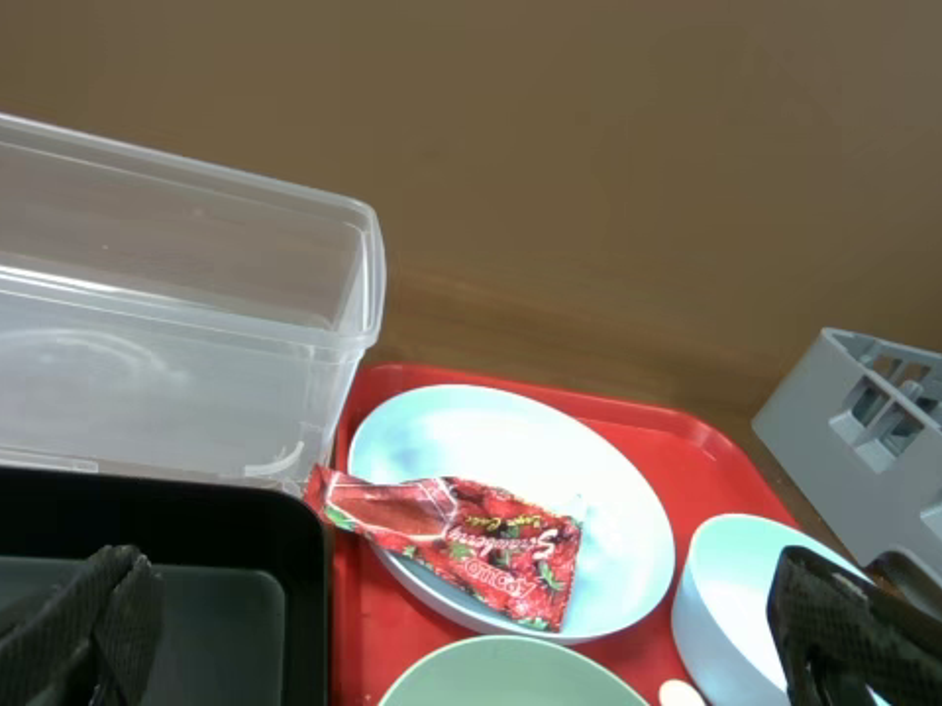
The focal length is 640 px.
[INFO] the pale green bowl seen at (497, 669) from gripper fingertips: 17 centimetres
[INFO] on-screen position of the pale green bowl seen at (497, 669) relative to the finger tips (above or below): below
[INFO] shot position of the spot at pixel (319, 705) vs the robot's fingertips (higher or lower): lower
